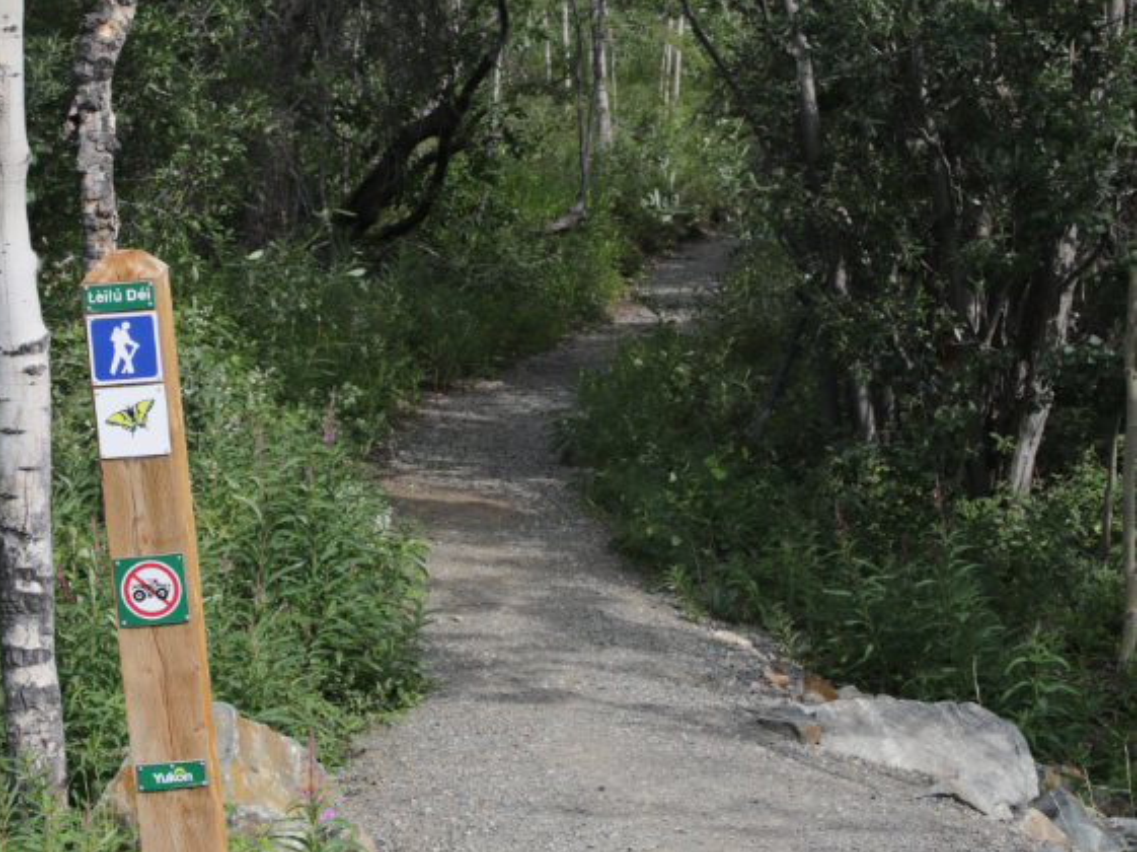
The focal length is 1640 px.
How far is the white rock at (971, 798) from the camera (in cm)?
677.0
